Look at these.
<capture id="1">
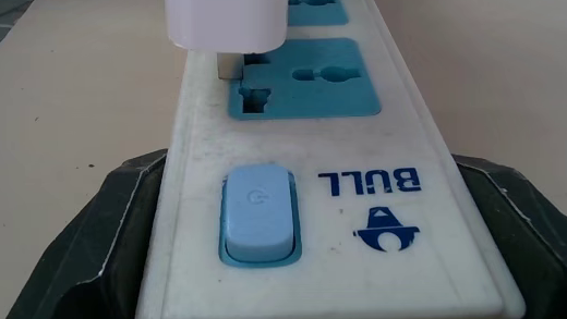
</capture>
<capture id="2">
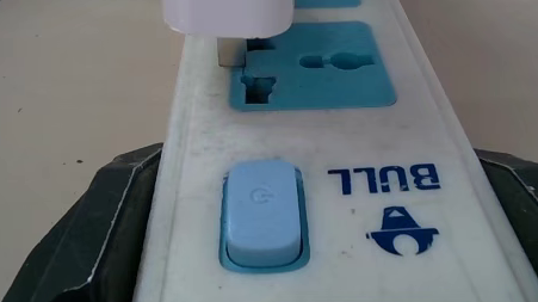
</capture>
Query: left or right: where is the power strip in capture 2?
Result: Right
